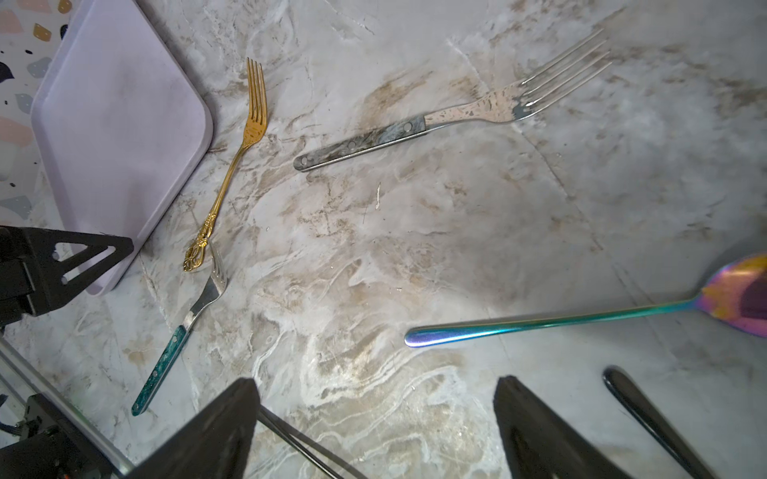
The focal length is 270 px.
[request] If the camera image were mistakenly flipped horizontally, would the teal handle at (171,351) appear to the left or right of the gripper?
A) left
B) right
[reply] B) right
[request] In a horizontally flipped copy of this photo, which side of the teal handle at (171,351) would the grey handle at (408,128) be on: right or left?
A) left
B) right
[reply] A) left
